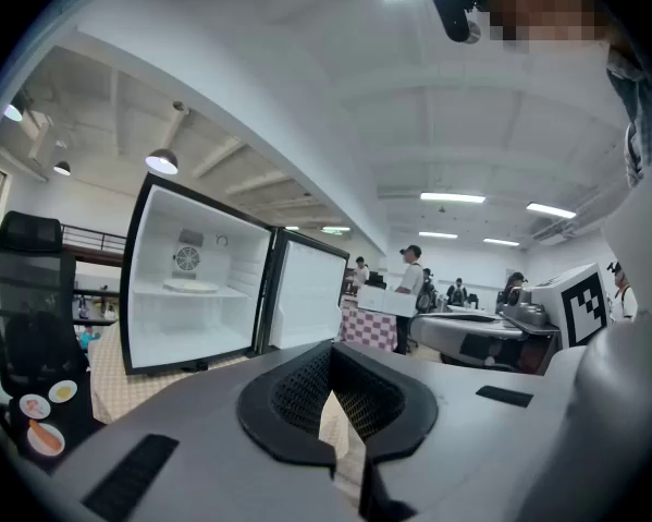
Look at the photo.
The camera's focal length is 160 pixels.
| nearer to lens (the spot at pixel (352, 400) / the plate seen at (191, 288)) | The spot at pixel (352, 400) |
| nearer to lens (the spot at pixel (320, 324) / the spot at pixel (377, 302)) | The spot at pixel (320, 324) |
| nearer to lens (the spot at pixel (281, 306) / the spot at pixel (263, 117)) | The spot at pixel (281, 306) |
